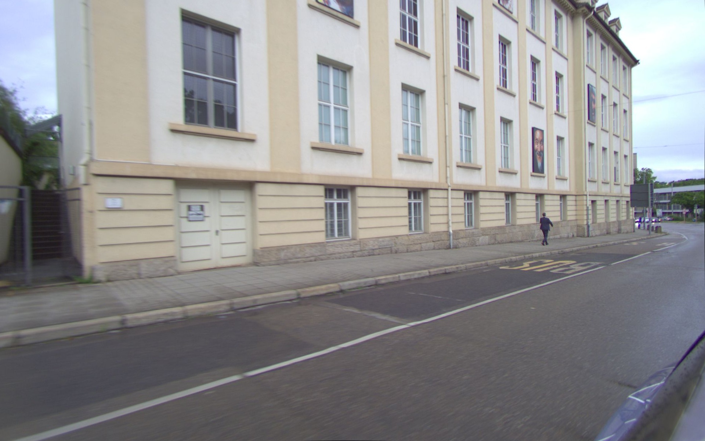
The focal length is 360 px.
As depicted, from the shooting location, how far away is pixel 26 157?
1719 centimetres

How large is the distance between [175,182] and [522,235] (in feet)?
66.3

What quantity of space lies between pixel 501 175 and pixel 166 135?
18163 millimetres

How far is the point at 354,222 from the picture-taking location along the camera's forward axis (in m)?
13.8

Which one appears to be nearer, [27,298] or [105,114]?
[27,298]

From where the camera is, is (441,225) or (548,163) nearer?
(441,225)

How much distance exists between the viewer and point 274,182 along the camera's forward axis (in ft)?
37.5

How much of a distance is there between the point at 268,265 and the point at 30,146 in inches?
574

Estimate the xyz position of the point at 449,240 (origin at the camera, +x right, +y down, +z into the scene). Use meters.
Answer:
(4.91, 1.12, 17.51)

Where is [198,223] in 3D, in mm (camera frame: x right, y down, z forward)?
(-4185, 199, 10185)

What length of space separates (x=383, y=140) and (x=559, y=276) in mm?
7931

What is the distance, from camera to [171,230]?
30.8 feet

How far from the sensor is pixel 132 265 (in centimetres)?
874

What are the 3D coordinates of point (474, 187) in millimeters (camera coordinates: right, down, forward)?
(6659, -1446, 19089)

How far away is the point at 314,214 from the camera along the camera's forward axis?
12.4 meters

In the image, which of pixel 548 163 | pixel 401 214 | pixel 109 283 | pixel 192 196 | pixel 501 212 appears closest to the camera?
pixel 109 283

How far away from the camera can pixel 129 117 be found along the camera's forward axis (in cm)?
886

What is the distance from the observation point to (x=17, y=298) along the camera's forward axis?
21.9 feet

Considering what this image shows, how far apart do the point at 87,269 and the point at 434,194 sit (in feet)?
43.7

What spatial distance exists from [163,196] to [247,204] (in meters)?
2.51

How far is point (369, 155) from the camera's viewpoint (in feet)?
46.9

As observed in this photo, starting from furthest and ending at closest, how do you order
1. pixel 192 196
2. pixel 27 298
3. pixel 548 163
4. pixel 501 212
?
1. pixel 548 163
2. pixel 501 212
3. pixel 192 196
4. pixel 27 298

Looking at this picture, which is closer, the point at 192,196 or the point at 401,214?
the point at 192,196
